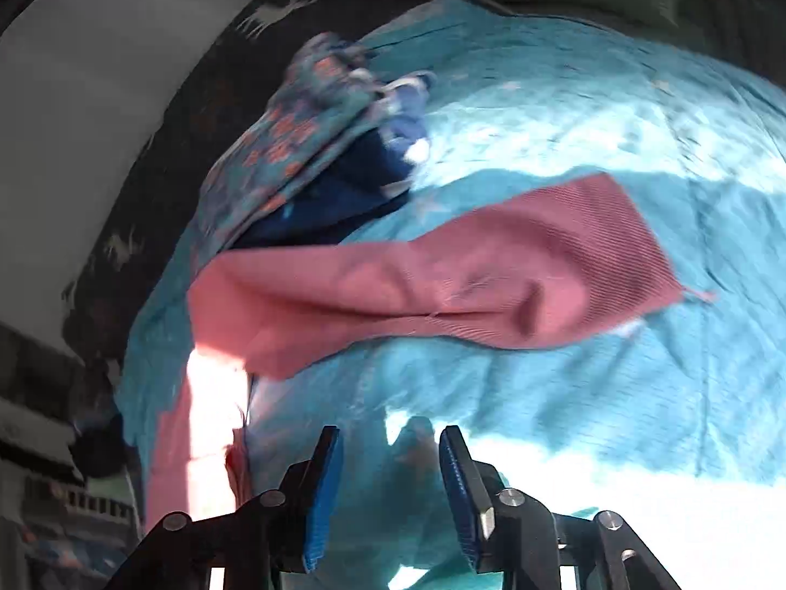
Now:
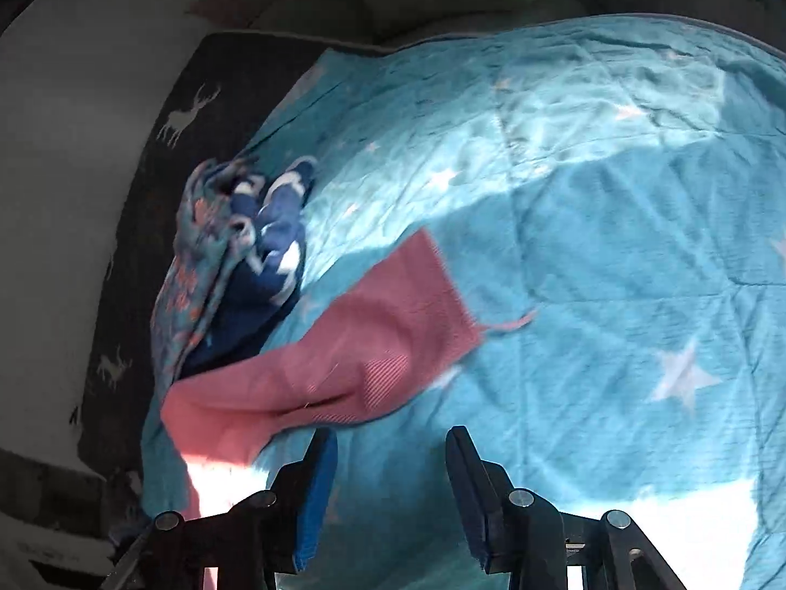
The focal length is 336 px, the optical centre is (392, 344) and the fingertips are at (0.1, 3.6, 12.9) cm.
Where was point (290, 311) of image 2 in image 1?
[395, 210]
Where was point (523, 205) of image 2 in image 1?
[701, 196]
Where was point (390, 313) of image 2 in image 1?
[568, 240]
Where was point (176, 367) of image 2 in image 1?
[233, 233]
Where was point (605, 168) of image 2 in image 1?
[767, 201]
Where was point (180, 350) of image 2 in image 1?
[248, 212]
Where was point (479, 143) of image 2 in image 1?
[646, 124]
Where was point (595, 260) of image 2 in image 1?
[760, 272]
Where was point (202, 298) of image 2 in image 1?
[309, 154]
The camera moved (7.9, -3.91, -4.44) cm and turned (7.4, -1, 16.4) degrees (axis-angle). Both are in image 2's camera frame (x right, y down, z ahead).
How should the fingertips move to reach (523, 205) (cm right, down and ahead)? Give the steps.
In image 1: (701, 196)
Lens distortion: too large to triangulate
Depth ≈ 17.6 cm
Right of the camera ≈ 7.7 cm
Down from the camera ≈ -8.2 cm
Offset = (right, down, depth) − fingertips = (7.7, -8.2, 17.6) − (0.1, 3.6, 12.9) = (7.6, -11.8, 4.7) cm
Is that point where the fingertips would close? no
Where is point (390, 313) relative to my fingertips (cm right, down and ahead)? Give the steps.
In image 1: (568, 240)
Lens distortion: too large to triangulate
Depth ≈ 19.0 cm
Right of the camera = (x − centre x) × depth / focal length = (390 − 392) × 19.0 / 336 = -0.1 cm
Down from the camera = (y − centre y) × depth / focal length = (313 − 344) × 19.0 / 336 = -1.8 cm
Offset = (right, down, depth) − fingertips = (-0.1, -1.8, 19.0) − (0.1, 3.6, 12.9) = (-0.2, -5.4, 6.1) cm
Is that point where the fingertips would close? no
